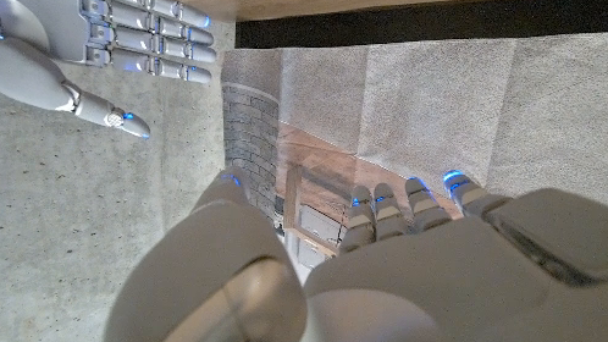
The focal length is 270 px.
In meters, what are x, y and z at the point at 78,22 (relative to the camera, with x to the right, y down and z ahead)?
(-0.199, -0.121, 0.252)

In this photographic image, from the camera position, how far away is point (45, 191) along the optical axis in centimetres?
66.4

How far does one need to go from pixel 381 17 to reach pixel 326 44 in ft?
0.45

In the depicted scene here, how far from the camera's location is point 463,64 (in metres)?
0.40

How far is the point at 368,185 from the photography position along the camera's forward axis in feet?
1.74

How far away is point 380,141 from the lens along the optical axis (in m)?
0.50

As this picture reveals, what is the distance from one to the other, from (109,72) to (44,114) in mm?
155

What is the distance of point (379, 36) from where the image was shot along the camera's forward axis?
0.52 m

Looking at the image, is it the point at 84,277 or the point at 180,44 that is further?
the point at 84,277

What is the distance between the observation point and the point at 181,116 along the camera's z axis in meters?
0.84

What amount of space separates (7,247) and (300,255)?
2.129 ft

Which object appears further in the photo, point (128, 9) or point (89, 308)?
point (89, 308)

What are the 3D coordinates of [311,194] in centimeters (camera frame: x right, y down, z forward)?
(2.1, 5.1, 63.5)

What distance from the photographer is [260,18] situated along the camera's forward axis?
73.3 cm

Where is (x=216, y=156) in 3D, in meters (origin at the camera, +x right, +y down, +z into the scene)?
(-0.300, -0.045, 0.962)

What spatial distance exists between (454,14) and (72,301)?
108.3 cm

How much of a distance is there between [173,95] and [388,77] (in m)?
0.63

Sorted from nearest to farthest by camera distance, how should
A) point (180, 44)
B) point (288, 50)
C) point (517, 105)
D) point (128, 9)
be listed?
1. point (128, 9)
2. point (180, 44)
3. point (517, 105)
4. point (288, 50)

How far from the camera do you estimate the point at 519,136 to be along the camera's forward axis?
0.36 metres

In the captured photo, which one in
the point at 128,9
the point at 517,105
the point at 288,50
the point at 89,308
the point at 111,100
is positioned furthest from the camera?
the point at 89,308

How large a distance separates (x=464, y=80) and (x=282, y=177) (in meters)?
0.45

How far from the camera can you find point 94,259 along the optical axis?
77.8 cm

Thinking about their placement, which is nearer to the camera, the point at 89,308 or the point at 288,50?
the point at 288,50
